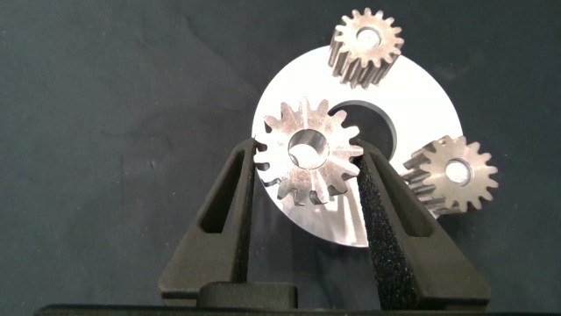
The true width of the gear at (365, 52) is 4.1 centimeters.
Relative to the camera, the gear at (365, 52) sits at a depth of 17.2 centimeters.
